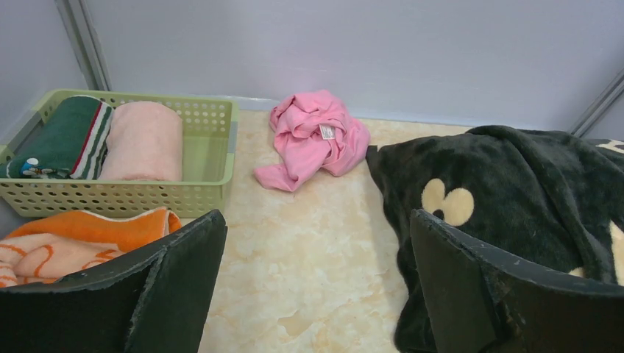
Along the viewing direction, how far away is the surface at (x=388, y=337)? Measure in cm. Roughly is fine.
about 39 centimetres
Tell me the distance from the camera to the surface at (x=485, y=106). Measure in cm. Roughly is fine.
about 81 centimetres
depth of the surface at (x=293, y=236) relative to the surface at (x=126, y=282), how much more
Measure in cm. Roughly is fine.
about 40 centimetres
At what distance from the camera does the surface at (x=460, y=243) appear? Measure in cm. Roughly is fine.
about 10 centimetres
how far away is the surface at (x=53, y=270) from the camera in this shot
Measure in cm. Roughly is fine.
about 37 centimetres
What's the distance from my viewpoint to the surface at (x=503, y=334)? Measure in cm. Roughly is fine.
about 8 centimetres
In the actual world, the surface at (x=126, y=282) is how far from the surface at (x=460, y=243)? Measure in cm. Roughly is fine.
about 9 centimetres
